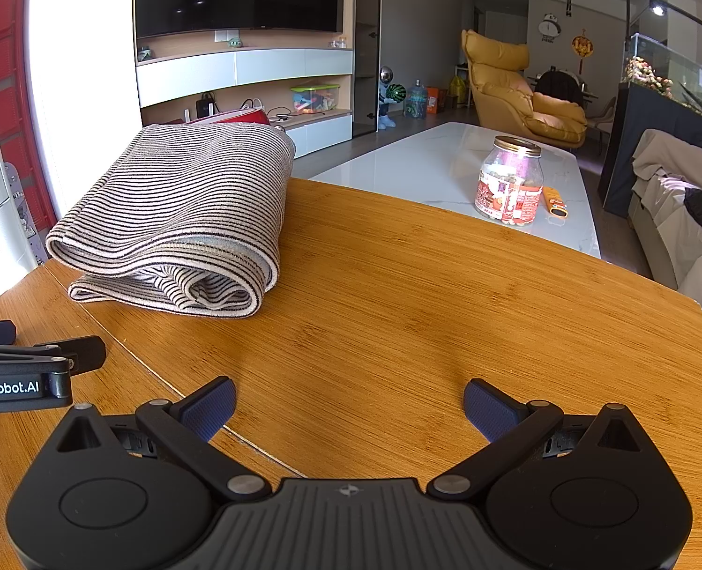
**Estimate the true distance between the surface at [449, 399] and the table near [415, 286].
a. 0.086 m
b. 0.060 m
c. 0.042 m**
a. 0.086 m

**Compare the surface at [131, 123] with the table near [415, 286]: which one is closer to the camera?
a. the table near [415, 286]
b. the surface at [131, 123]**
a. the table near [415, 286]

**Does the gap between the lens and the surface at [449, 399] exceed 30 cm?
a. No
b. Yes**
a. No

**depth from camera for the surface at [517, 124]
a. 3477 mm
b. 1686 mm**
b. 1686 mm

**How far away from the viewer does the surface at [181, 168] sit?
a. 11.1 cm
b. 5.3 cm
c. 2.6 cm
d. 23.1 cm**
d. 23.1 cm

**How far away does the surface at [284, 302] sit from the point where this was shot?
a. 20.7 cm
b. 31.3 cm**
a. 20.7 cm

